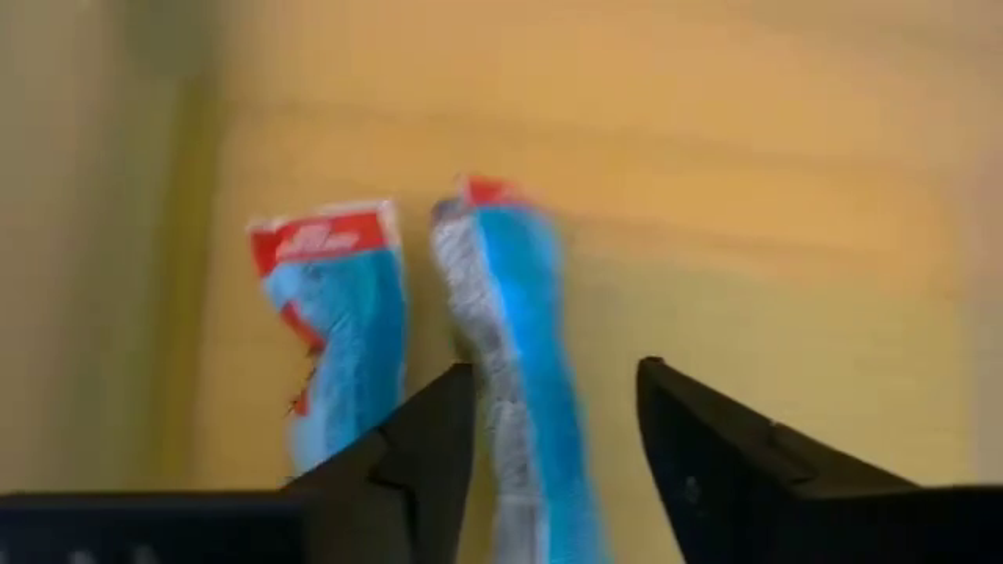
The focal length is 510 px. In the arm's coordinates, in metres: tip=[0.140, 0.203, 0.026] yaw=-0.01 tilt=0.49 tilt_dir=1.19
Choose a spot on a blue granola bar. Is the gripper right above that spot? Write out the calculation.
Blue granola bar: pixel (517, 345)
Spot straight below the gripper: (549, 374)
Gap right in the image ≈ -0.007 m
Gap up in the image ≈ 0.007 m
Image right, in the arm's axes = (cos(yaw), sin(yaw)) = (cos(-0.01), sin(-0.01)) = (1.000, -0.010)
Image up, in the arm's axes = (-sin(yaw), cos(yaw)) = (0.010, 1.000)
Move = gap right × image right + gap up × image up = -0.007 × (1.000, -0.010) + 0.007 × (0.010, 1.000) = (-0.007, 0.007) m
Target = tip + move = (0.140, 0.203) + (-0.007, 0.007) = (0.133, 0.210) m
Distance to move = √((-0.007)² + 0.007²) = 0.010 m
Lined up (within 0.02 m)? 0.010 < 0.02, so yes
